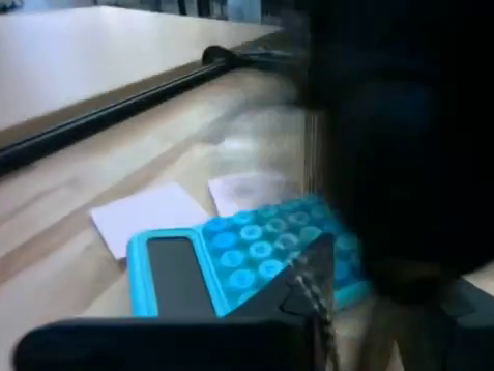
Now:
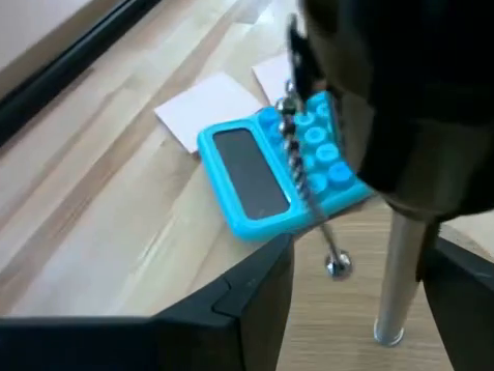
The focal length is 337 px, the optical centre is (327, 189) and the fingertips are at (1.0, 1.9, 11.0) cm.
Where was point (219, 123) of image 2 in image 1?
[158, 229]
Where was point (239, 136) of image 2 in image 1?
[177, 244]
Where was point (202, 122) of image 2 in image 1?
[140, 227]
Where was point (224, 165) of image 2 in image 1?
[151, 272]
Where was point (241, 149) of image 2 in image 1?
[176, 259]
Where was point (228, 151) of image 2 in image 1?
[160, 259]
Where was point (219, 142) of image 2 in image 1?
[152, 248]
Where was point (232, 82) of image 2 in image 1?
[183, 193]
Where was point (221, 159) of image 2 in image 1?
[149, 265]
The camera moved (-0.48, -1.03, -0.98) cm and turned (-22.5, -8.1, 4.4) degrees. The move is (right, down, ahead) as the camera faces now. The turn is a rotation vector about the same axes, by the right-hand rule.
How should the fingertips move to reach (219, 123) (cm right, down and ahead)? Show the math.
Match in image 1: (158, 229)
Lens distortion: small
Corrected for the turn = (158, 229) rotated by (22.5, 8.1, -4.4) degrees = (210, 107)
Shift in y = 107 - 123 = -16 px
Pixels from centre = 107 - 189 = -82 px
Depth = (focal length · move down - pixels from centre · move ahead) / shift = (337 · (-1.03) - (-82) · (-0.98)) / (-16) = (-347.11 - 80.36) / (-16) = -427.47 / (-16) = 26.7 cm
Right of the camera = (x - centre x) · depth / focal length = (219 - 327) · 26.7 / 337 = -8.6 cm
Down from the camera = (y - centre y) · depth / focal length = (123 - 189) · 26.7 / 337 = -5.2 cm
From the fingertips = (right, down, depth) - fingertips = (-8.6, -5.2, 26.7) - (1.0, 1.9, 11.0) = (-9.6, -7.1, 15.7) cm
Between the fingers? no
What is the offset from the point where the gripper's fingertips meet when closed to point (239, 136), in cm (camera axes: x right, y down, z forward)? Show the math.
Match in image 1: (177, 244)
Lens distortion: small
Corrected for the turn = (177, 244) rotated by (22.5, 8.1, -4.4) degrees = (230, 120)
Shift in y = 120 - 136 = -16 px
Pixels from centre = 120 - 189 = -69 px
Depth = (focal length · move down - pixels from centre · move ahead) / shift = (337 · (-1.03) - (-69) · (-0.98)) / (-16) = (-347.11 - 67.62) / (-16) = -414.73 / (-16) = 25.9 cm
Right of the camera = (x - centre x) · depth / focal length = (239 - 327) · 25.9 / 337 = -6.8 cm
Down from the camera = (y - centre y) · depth / focal length = (136 - 189) · 25.9 / 337 = -4.1 cm
From the fingertips = (right, down, depth) - fingertips = (-6.8, -4.1, 25.9) - (1.0, 1.9, 11.0) = (-7.8, -6.0, 14.9) cm
Between the fingers? no
